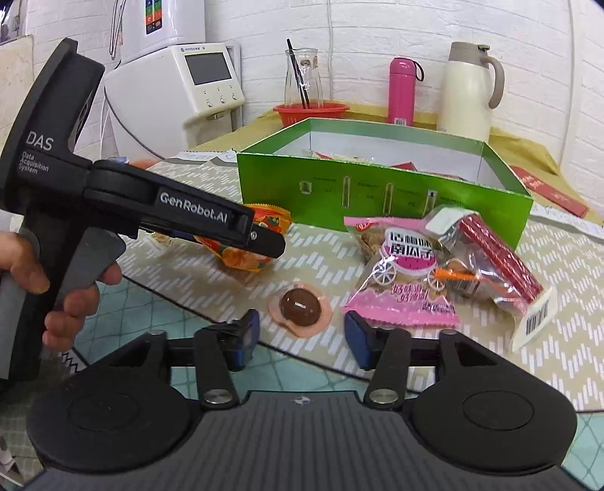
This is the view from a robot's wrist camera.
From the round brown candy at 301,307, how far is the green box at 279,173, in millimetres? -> 135 millimetres.
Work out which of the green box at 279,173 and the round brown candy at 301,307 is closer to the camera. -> The round brown candy.
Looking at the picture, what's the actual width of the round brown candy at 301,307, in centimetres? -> 2.7 centimetres.
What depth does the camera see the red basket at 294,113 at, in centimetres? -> 57.4 centimetres.
